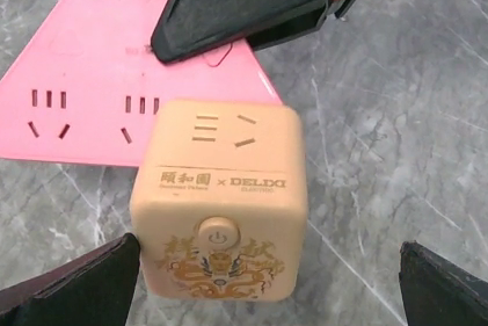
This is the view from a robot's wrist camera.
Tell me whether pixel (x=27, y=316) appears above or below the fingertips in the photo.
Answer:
Below.
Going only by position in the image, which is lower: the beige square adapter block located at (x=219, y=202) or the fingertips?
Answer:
The fingertips.
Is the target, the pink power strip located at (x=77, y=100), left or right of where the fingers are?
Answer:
Left.
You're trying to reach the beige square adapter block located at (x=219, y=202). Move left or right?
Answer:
Left.
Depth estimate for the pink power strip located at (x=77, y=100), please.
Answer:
203 mm.
